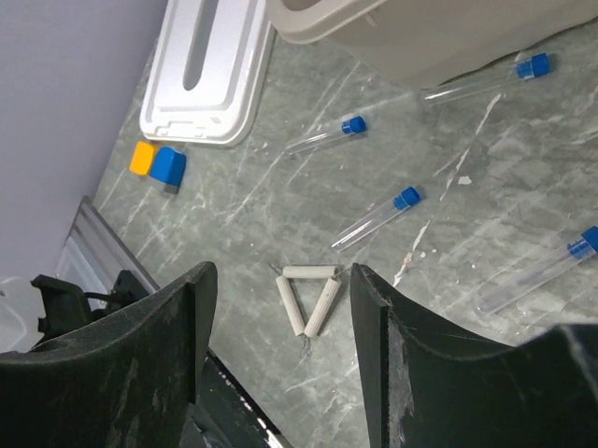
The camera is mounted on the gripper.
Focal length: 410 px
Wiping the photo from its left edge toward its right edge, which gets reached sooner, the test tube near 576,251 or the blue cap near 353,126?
the blue cap
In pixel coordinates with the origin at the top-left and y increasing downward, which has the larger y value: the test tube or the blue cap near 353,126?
the test tube
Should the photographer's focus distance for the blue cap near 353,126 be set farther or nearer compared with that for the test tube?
farther
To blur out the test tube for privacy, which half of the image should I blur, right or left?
right
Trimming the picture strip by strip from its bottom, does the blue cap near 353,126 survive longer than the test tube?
yes
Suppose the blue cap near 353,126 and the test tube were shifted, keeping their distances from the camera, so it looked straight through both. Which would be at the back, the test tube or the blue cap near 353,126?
the blue cap
